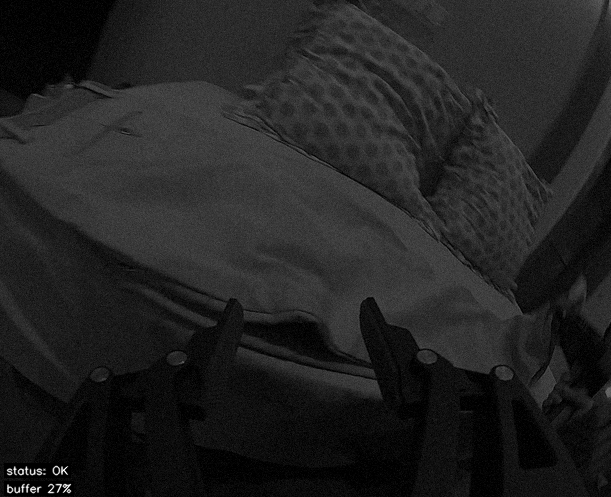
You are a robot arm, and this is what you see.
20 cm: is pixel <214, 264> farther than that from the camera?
nope
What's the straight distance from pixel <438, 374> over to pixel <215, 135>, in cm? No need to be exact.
It's about 32 cm.
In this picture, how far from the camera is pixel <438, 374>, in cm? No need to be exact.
That's 7 cm.
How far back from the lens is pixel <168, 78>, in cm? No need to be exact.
The camera is 57 cm from pixel <168, 78>.
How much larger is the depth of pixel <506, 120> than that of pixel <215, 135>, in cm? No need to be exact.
Depth difference is 30 cm.
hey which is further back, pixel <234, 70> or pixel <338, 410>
Pixel <234, 70> lies farther out.
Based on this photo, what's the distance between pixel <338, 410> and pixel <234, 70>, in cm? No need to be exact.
Straight line: 72 cm.
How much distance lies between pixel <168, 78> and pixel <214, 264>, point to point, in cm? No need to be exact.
Roughly 71 cm.
